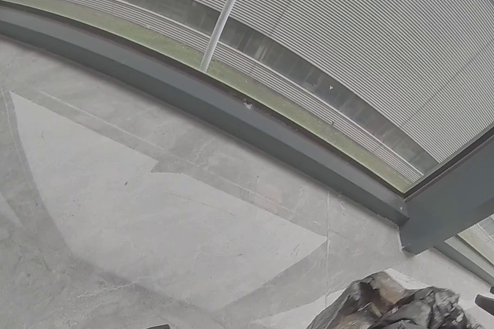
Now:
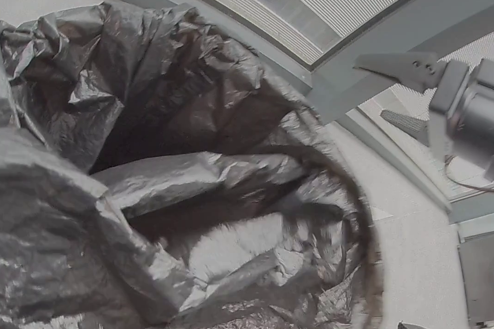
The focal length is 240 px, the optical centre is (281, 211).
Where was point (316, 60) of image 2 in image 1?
[409, 189]
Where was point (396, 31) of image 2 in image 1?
[488, 170]
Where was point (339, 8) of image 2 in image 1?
[433, 148]
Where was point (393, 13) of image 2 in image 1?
[481, 149]
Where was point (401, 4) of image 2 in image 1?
[487, 140]
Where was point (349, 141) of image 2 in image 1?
[438, 262]
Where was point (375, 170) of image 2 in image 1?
[461, 284]
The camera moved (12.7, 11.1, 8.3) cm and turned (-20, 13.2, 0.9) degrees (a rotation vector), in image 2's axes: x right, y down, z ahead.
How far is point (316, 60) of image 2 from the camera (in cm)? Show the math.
Same point in image 1: (409, 189)
Lens distortion: too large to triangulate
Depth by eye ≈ 57.5 cm
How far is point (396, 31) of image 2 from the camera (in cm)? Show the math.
Same point in image 1: (488, 170)
Lens distortion: too large to triangulate
Depth by eye ≈ 40.2 cm
